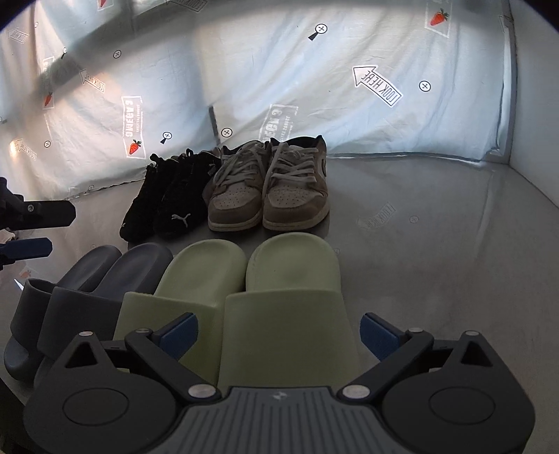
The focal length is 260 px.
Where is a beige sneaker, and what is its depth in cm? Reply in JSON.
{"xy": [296, 189], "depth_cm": 34.0}
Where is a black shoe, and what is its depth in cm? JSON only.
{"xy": [183, 210], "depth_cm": 38.1}
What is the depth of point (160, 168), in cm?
43.6
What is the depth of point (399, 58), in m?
0.42
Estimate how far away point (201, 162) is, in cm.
43.1
